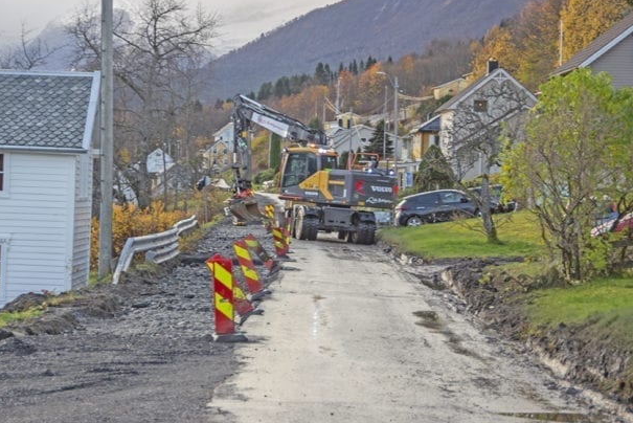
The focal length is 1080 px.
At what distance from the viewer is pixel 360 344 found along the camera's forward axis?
48.3ft

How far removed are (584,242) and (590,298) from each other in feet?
6.73

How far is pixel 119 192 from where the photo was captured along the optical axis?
49.5m

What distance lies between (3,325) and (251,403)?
7.47 metres

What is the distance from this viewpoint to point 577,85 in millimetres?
18262

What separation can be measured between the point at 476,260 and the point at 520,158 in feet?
30.8

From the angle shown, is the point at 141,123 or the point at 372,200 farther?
the point at 141,123

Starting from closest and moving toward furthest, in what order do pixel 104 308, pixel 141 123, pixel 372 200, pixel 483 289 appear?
pixel 104 308, pixel 483 289, pixel 372 200, pixel 141 123

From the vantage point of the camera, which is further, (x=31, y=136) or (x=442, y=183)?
(x=442, y=183)

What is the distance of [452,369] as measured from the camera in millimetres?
13180

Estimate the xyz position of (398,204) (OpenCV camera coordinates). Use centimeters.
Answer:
(349, -29, 4614)

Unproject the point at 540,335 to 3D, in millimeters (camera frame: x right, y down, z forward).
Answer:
(3211, 1778, 15473)

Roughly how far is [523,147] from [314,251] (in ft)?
51.6

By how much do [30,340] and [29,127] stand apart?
54.5 feet

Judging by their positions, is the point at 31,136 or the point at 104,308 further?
the point at 31,136

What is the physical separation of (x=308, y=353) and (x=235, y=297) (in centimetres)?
462

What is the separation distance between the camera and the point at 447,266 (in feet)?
94.2

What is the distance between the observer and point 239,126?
4356 centimetres

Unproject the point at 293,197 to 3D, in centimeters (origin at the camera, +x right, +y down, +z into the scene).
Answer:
(-86, -53, 4041)

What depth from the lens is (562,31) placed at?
207ft

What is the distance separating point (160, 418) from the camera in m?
9.21

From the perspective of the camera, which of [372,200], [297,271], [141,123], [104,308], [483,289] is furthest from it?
[141,123]

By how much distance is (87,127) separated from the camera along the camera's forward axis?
2945cm
